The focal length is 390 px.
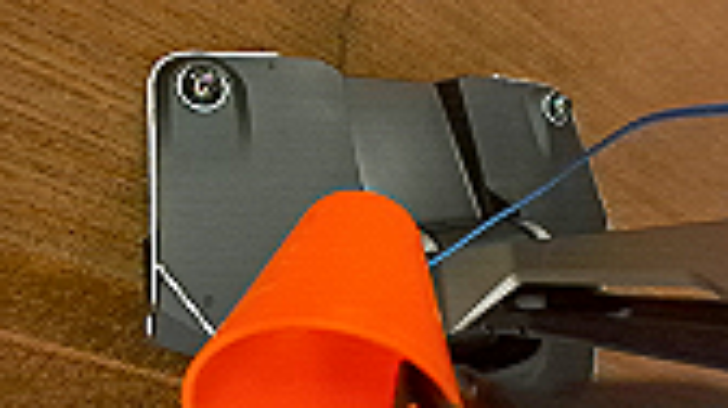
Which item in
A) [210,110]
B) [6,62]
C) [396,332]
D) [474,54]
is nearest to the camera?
[396,332]

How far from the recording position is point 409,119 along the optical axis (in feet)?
1.98

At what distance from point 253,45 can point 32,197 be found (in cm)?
43.5

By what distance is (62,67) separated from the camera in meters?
0.62

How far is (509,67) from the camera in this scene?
96.4cm

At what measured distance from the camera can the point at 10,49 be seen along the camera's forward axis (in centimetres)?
59.3

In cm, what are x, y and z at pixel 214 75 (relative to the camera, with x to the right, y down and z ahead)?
(-16.9, -14.5, 44.4)

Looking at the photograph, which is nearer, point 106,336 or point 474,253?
point 474,253

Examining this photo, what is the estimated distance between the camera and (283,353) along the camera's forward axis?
14.7 cm

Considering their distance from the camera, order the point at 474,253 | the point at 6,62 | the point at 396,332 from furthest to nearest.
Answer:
the point at 6,62 → the point at 474,253 → the point at 396,332

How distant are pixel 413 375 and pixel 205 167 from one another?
1.264 feet

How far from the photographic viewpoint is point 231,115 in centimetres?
45.2

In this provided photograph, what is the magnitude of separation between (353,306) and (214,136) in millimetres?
389

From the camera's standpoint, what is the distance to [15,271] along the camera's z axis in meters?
0.57

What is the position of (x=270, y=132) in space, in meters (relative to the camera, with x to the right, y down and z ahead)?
(-0.110, -0.085, 0.463)

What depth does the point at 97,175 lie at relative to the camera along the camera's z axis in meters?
0.61

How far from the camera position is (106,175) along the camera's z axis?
61.0cm

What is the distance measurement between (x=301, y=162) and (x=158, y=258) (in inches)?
7.14

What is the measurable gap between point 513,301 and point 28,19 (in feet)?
2.47

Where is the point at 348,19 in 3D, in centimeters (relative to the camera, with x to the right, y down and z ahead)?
(-3.1, -38.3, 81.6)

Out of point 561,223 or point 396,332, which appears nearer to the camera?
point 396,332

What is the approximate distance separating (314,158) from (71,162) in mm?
419

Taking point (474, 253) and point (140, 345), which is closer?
point (474, 253)
